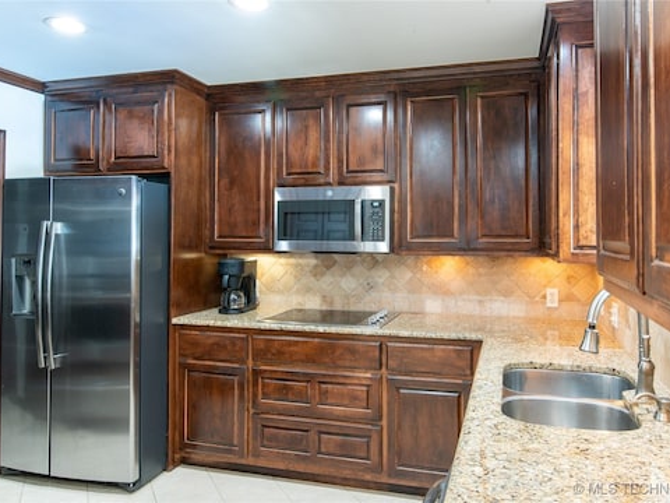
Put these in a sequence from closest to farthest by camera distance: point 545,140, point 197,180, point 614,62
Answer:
point 614,62 → point 545,140 → point 197,180

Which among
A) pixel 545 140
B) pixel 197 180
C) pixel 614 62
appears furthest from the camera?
pixel 197 180

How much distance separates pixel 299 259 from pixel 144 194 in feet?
3.72

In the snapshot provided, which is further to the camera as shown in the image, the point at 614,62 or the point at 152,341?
the point at 152,341

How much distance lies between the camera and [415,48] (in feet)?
8.92

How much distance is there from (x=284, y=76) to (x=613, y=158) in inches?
98.4

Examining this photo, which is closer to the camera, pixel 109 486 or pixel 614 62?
pixel 614 62

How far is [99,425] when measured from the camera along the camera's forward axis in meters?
2.92

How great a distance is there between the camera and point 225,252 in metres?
3.44

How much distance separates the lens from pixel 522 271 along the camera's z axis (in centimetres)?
321

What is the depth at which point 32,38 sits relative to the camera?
2.59 meters

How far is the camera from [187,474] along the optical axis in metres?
3.10

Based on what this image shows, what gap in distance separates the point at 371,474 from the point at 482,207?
1613 millimetres

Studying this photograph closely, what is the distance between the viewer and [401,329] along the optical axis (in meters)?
2.85

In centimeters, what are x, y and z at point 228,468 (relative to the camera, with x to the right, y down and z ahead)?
(-64, 130, 315)

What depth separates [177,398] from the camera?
126 inches

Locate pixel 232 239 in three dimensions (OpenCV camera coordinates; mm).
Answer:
(-665, -77, 3400)

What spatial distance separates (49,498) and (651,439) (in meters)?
2.93

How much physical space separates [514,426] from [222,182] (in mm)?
2567

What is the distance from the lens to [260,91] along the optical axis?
333cm

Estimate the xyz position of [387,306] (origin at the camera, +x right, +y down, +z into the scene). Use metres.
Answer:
(0.35, 0.36, 3.45)

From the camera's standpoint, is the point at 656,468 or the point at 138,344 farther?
the point at 138,344

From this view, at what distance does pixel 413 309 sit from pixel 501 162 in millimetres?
1072
